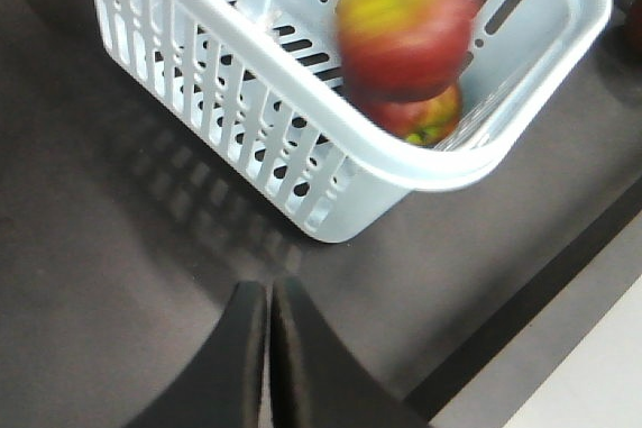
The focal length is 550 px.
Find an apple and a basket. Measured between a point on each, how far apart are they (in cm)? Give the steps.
Apple: at (406, 11), depth: about 30.7 cm
Basket: at (317, 169), depth: about 28.3 cm
Gap across the image: about 10.2 cm
Depth gap = 30.7 - 28.3 = 2.4 cm
Straight-line distance = sqrt(gap across the image^2 + depth gap^2) = sqrt(10.2^2 + 2.4^2) = 10.5 cm
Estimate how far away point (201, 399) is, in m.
0.073
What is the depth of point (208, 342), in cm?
8.9
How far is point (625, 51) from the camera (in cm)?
50.7
